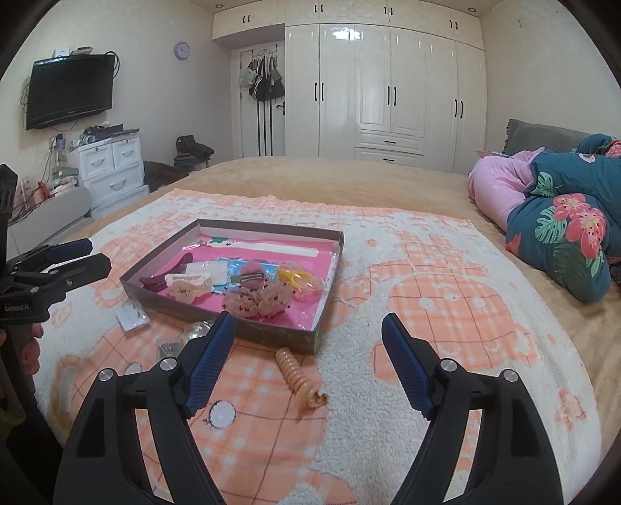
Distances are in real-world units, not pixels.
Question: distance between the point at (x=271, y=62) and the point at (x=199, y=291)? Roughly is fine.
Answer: roughly 135 in

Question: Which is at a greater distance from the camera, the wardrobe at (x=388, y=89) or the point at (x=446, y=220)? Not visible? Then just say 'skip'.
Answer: the wardrobe at (x=388, y=89)

